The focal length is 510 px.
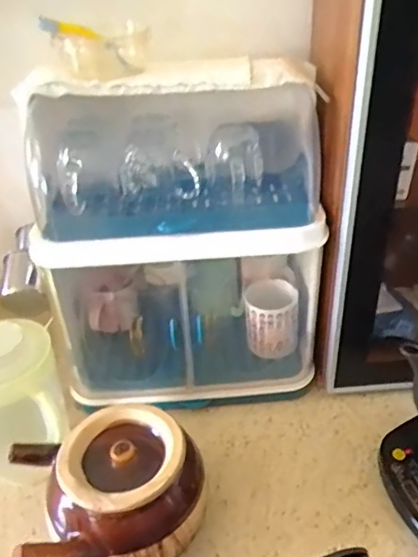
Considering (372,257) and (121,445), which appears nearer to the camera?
(121,445)

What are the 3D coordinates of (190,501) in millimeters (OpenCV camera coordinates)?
(-19, 238, 546)

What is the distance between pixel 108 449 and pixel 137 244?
9.19 inches

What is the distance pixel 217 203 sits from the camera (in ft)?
2.38

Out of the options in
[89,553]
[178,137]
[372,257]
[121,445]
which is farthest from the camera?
[178,137]

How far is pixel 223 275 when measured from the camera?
81.7 centimetres

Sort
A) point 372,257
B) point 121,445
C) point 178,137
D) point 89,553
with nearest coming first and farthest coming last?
point 89,553 < point 121,445 < point 372,257 < point 178,137

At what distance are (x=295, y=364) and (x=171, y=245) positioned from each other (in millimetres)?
301

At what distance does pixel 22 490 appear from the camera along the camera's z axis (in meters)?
0.67

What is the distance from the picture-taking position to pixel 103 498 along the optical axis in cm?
50.6

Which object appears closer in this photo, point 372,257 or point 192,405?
point 372,257

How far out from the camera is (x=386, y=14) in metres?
0.47

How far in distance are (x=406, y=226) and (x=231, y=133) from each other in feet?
1.06

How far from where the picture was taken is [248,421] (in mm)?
753

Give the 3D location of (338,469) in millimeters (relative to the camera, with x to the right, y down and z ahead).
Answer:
(175, 258, 684)

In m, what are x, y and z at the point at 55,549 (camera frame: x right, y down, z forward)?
(-0.146, 0.258, 0.493)

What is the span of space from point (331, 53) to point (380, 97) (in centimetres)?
14.1

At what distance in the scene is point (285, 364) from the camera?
0.79m

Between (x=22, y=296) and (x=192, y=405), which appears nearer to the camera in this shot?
(x=22, y=296)

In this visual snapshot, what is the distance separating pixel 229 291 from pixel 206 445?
0.792 feet

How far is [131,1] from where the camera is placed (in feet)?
2.95

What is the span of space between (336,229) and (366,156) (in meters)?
0.12

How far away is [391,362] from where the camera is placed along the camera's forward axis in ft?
2.48
